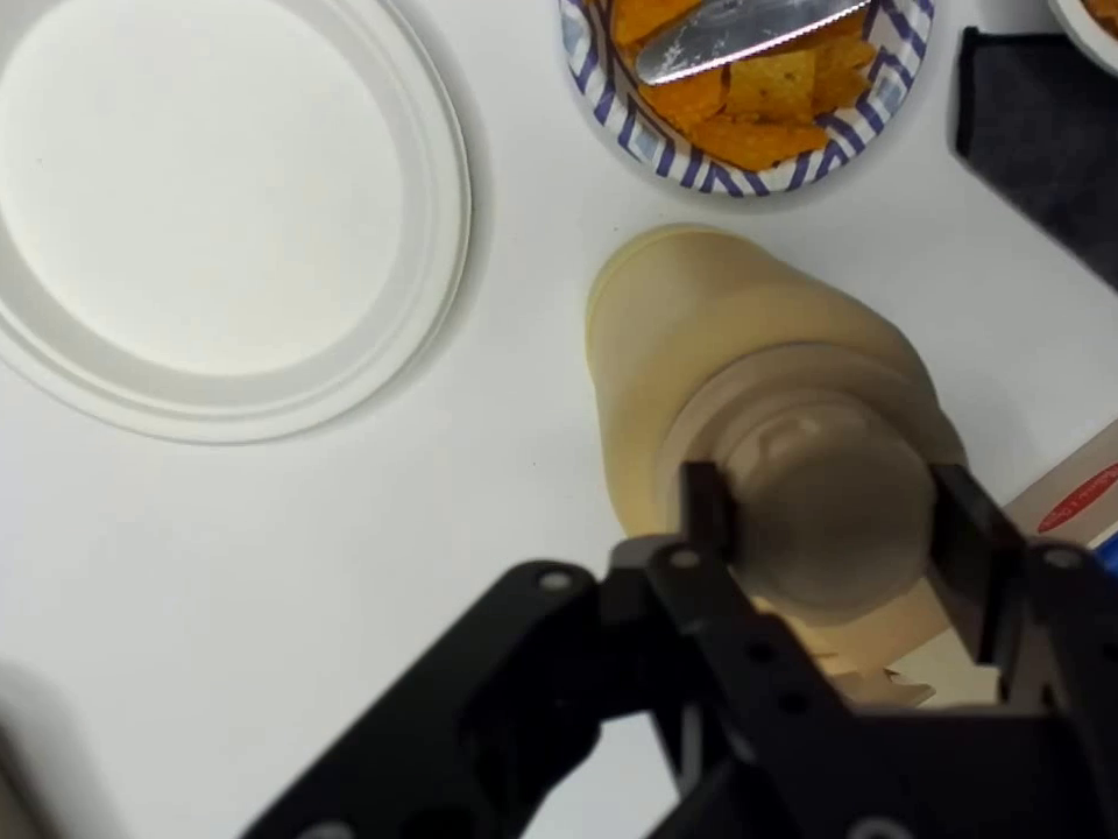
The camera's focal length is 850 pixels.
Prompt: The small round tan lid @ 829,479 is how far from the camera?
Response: 15.2 cm.

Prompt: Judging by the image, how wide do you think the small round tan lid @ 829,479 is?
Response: 3.5 cm.

